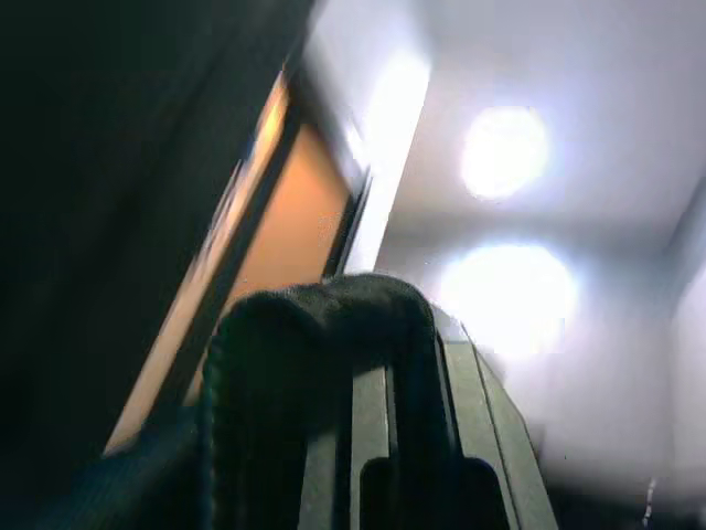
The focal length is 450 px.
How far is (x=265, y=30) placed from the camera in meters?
0.917

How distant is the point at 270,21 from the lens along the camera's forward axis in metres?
0.925

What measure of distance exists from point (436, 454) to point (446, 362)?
0.016 meters

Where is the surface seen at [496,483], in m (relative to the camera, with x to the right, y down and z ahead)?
(0.020, 0.031, 0.062)

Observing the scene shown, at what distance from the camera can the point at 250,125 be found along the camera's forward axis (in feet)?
3.049

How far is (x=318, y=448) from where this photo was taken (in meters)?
0.065

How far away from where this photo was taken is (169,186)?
2.663 feet

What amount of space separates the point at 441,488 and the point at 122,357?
85.6cm

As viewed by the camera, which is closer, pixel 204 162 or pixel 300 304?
pixel 300 304

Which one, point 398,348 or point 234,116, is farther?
point 234,116

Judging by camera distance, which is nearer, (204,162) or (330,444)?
(330,444)

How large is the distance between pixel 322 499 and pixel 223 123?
2.947 ft

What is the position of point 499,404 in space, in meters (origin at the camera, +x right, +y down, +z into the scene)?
(0.024, 0.023, 0.073)

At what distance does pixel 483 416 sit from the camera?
71mm

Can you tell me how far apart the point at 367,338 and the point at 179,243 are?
2.729ft

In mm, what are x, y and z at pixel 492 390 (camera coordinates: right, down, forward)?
(24, 22, 76)

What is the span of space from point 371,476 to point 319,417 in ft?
0.038

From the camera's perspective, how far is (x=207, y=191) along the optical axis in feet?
2.854

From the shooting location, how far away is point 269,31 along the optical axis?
92.7 centimetres

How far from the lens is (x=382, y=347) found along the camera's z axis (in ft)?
0.265
